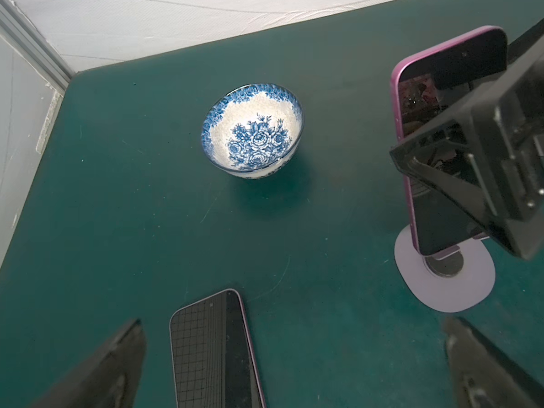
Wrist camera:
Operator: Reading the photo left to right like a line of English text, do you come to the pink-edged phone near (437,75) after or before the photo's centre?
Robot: after
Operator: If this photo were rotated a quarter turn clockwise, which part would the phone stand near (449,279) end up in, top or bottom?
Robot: bottom
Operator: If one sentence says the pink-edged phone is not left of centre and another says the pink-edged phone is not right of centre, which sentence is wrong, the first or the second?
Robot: the second
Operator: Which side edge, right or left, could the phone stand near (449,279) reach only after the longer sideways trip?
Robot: left
